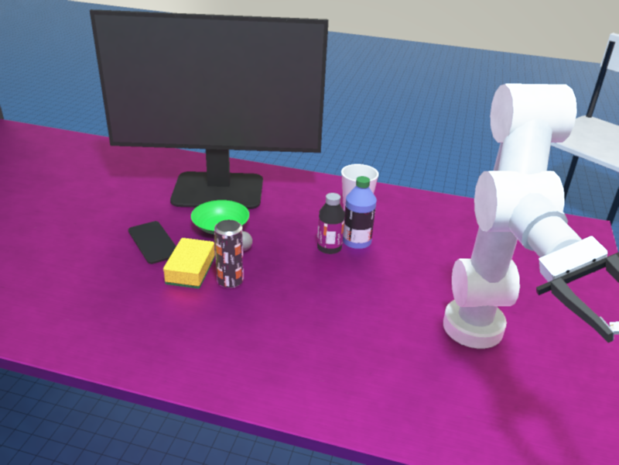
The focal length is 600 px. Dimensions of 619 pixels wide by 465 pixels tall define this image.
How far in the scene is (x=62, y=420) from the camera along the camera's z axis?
1.838 metres

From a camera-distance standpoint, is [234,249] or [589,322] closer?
[589,322]

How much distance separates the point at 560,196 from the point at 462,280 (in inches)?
11.53

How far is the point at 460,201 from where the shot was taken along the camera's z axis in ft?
5.017

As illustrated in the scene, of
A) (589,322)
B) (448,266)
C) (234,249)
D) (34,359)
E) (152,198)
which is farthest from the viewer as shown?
(152,198)

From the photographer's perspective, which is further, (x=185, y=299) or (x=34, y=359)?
(x=185, y=299)

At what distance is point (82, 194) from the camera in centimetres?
147.8

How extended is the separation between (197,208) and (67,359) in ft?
1.575

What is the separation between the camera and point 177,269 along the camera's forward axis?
1.175m

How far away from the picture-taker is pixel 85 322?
3.597 ft

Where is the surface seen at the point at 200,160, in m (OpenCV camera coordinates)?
(-0.300, -0.198, 1.654)

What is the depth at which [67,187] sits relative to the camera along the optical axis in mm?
1503

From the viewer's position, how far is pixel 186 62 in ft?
4.369

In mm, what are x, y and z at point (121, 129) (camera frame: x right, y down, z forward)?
(-445, -243, 1419)

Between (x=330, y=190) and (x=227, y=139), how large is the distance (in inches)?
11.68

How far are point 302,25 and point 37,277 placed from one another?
0.758 m

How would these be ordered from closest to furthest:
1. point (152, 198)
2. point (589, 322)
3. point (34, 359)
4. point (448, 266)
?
point (589, 322)
point (34, 359)
point (448, 266)
point (152, 198)

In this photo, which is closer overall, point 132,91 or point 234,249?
point 234,249

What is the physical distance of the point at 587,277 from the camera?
1.278 meters

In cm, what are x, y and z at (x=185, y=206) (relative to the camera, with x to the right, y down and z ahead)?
(-29.9, -6.2, 144.3)

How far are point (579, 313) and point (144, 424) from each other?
1.502 metres

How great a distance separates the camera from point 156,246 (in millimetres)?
1293

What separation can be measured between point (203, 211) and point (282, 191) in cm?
23.0
